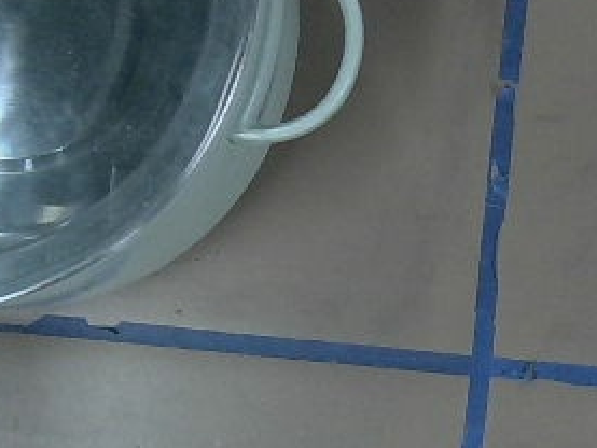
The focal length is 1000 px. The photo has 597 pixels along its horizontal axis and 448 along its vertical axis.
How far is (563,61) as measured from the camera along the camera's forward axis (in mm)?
465

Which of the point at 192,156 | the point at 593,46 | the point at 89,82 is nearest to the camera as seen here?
the point at 192,156

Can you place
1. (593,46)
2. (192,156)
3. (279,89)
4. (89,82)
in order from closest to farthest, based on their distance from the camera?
(192,156)
(279,89)
(89,82)
(593,46)

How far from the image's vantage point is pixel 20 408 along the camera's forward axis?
481 mm

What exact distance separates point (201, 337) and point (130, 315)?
0.115ft

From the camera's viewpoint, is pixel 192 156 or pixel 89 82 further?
pixel 89 82

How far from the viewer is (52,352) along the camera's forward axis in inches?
18.90

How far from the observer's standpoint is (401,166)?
469 mm

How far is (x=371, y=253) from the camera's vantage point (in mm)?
470

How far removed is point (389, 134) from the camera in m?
0.470

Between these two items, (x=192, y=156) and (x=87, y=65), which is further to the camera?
(x=87, y=65)

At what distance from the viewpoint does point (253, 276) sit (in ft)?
1.554

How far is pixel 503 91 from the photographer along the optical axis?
46.6 cm

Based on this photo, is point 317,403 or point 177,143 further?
point 317,403

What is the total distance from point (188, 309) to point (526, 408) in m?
0.167

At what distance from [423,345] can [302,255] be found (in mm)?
71

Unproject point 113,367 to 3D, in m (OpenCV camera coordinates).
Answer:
(-0.088, 0.068, 0.478)

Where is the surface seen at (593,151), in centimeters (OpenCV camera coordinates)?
(13.7, -3.4, 46.3)

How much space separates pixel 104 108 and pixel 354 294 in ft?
0.470

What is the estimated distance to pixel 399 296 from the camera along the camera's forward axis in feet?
1.540

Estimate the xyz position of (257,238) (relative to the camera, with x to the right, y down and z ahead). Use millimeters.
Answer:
(-19, 7, 474)

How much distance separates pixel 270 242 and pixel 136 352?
0.270 ft

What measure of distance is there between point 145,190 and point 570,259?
216 millimetres
